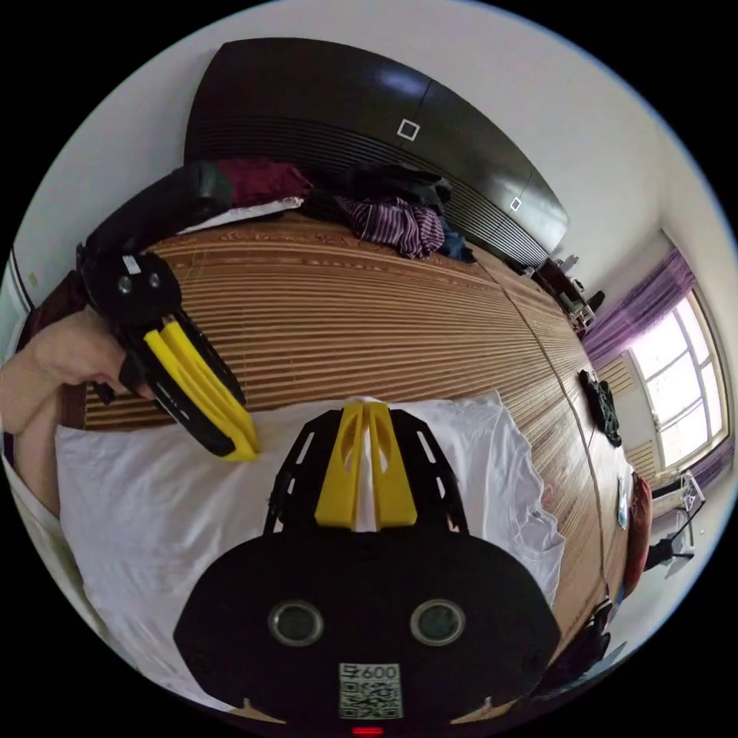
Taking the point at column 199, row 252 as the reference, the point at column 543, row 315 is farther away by 61.8 centimeters.
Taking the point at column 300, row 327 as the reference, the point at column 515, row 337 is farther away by 27.3 centimeters.
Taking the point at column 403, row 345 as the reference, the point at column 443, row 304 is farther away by 11.9 centimeters.
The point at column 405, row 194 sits 51.9 centimeters from the camera.
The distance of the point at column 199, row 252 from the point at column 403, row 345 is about 46.3 centimeters.
